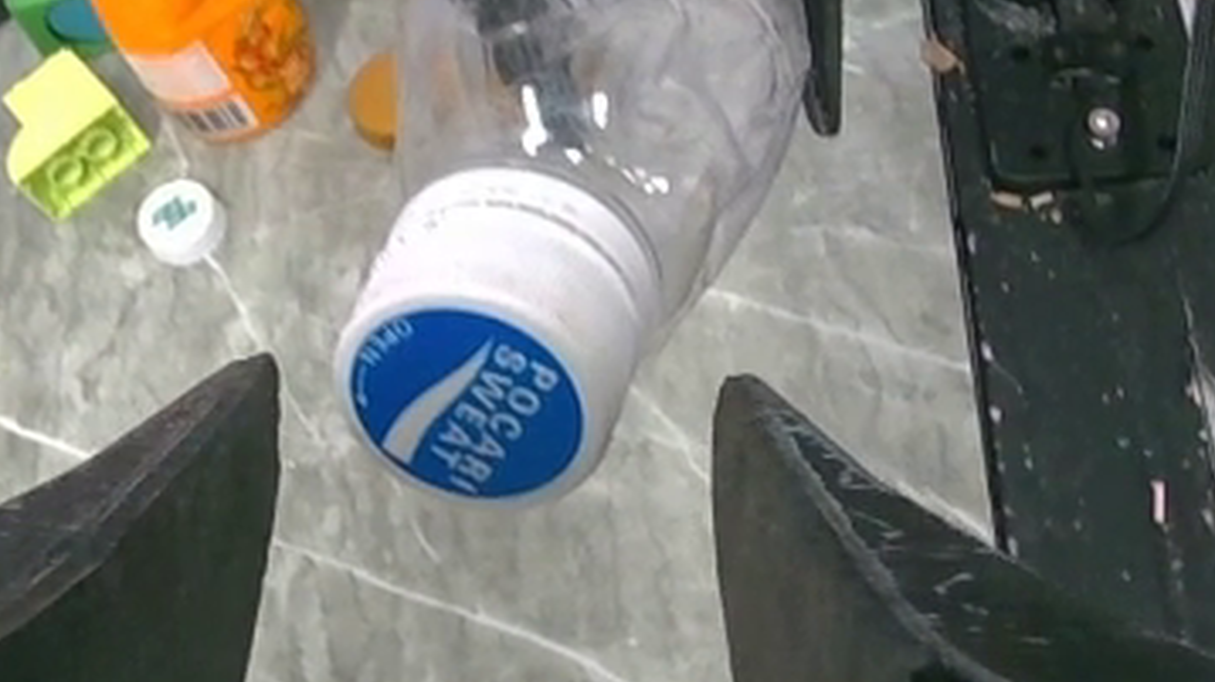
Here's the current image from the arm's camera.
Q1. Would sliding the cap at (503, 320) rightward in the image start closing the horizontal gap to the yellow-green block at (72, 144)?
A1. no

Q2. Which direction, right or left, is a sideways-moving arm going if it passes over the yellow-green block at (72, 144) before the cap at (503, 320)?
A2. right

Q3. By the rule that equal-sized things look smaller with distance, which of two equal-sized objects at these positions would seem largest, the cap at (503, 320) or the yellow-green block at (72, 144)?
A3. the cap

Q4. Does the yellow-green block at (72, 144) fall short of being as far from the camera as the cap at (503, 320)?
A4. no

